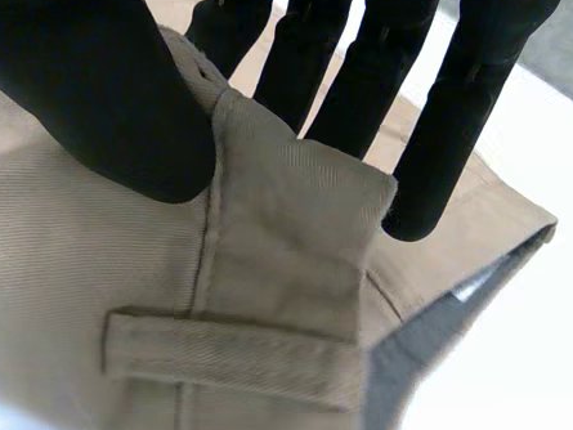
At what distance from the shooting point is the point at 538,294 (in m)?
0.297

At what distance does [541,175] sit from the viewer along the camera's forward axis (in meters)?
0.427

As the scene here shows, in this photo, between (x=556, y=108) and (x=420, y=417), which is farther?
(x=556, y=108)

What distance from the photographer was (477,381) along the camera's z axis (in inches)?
8.97

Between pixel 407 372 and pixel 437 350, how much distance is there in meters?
0.021

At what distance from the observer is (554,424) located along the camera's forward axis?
9.07 inches

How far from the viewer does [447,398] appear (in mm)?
215

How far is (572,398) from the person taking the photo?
246 millimetres

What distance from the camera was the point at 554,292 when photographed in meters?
0.306

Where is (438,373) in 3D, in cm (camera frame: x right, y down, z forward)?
(6.5, 6.8, 22.1)

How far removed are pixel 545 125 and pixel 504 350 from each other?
0.358m

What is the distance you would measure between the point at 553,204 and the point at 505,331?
0.177 metres

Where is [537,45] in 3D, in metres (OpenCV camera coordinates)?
(0.320, -0.216, 0.670)

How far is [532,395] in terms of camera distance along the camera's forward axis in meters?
0.237

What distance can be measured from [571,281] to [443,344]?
142 mm

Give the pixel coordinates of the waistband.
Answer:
(290, 228)
